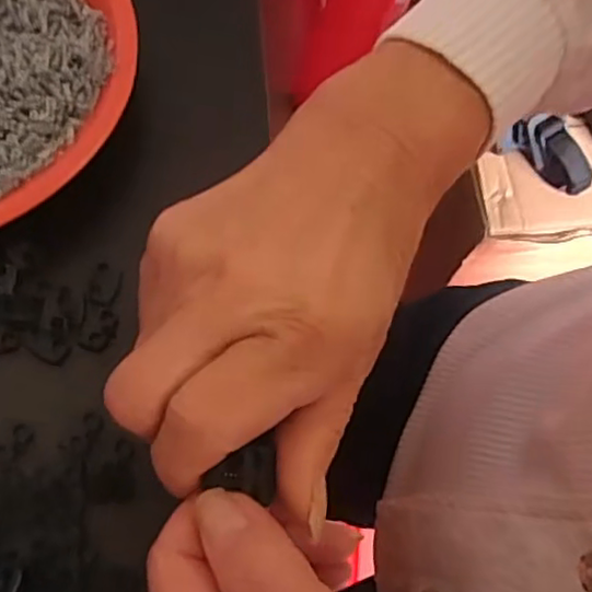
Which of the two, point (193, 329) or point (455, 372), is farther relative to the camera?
point (455, 372)

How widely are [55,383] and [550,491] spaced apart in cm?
21.9

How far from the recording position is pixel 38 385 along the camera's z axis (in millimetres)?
264

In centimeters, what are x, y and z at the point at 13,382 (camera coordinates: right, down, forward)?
(-11.0, 3.5, 26.3)

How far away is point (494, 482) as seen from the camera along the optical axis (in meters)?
0.34

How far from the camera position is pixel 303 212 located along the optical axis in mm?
218

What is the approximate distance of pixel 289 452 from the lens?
0.21 meters

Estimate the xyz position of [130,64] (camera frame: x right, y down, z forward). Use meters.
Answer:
(-0.071, -0.095, 0.302)

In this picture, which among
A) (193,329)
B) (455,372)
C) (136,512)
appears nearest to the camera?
(193,329)

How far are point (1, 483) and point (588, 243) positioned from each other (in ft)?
1.88

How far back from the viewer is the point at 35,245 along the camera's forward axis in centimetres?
28.9

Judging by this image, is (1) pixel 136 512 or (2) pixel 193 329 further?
(1) pixel 136 512

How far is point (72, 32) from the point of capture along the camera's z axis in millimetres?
307

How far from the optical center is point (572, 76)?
0.900ft

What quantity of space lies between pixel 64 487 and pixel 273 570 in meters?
0.11

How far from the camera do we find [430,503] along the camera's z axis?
36.8cm

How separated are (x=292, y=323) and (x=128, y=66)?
16.9 cm

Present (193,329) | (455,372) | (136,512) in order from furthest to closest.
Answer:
(455,372)
(136,512)
(193,329)

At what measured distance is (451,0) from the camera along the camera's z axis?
263 mm

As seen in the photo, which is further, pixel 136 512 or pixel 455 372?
pixel 455 372

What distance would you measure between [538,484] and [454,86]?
18.2 centimetres

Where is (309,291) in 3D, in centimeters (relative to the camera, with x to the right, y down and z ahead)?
(0.3, 0.0, 19.1)

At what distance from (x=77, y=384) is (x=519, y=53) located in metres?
0.20
